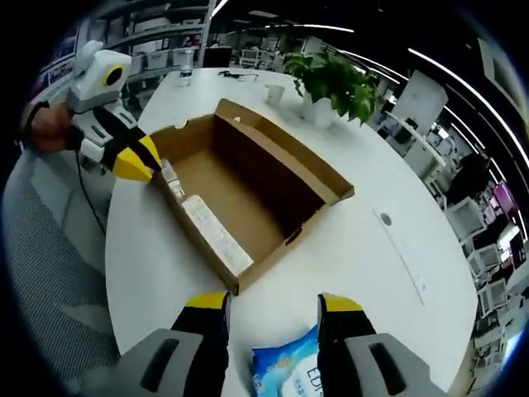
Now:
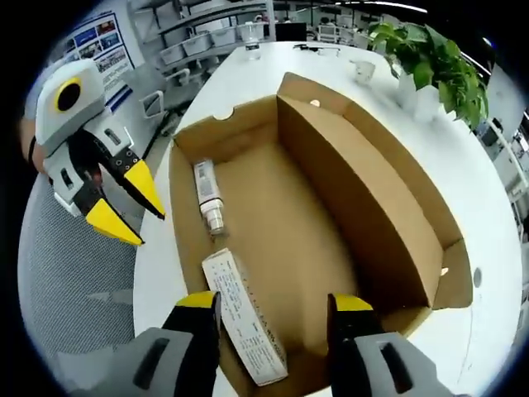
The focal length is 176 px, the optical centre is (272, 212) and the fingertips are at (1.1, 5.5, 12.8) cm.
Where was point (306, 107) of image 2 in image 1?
[233, 122]
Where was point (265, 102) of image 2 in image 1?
[207, 118]
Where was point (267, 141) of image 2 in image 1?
[205, 147]
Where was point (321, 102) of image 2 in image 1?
[241, 118]
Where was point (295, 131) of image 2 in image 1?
[227, 136]
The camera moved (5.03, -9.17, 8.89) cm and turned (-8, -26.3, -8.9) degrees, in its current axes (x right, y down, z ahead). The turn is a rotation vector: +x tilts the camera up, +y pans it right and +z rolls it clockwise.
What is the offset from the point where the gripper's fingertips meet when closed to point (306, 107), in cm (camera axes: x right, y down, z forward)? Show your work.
Same point in image 1: (233, 122)
Lens distortion: too large to triangulate
Depth ≈ 20.1 cm
Right of the camera ≈ 4.5 cm
Down from the camera ≈ -14.0 cm
From the fingertips = (right, down, depth) − fingertips = (4.5, -14.0, 20.1) − (1.1, 5.5, 12.8) = (3.4, -19.5, 7.3) cm
Between the fingers? no
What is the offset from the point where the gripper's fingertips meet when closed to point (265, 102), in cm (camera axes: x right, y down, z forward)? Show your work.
Same point in image 1: (207, 118)
Lens distortion: too large to triangulate
Depth ≈ 20.1 cm
Right of the camera ≈ -0.9 cm
Down from the camera ≈ -14.7 cm
From the fingertips = (right, down, depth) − fingertips = (-0.9, -14.7, 20.1) − (1.1, 5.5, 12.8) = (-2.0, -20.2, 7.3) cm
Between the fingers? no
